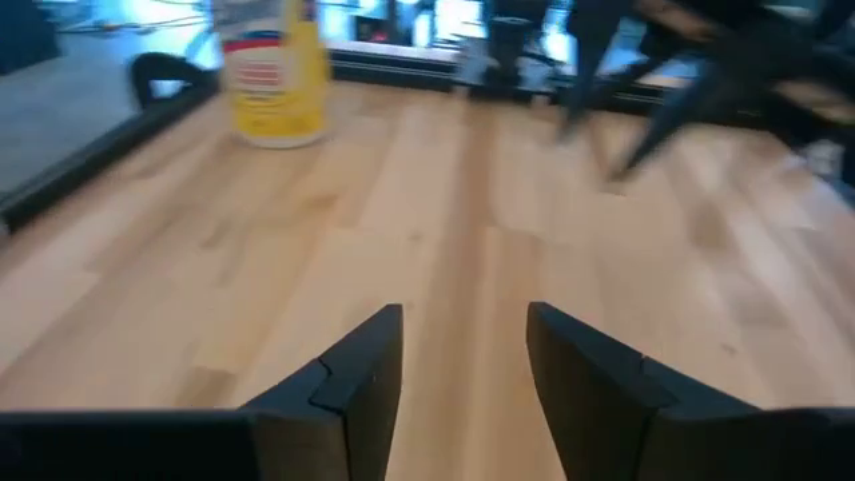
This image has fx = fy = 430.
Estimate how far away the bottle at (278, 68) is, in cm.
41.3
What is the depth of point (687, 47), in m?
0.199
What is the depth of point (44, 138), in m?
2.167
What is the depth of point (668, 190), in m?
0.437
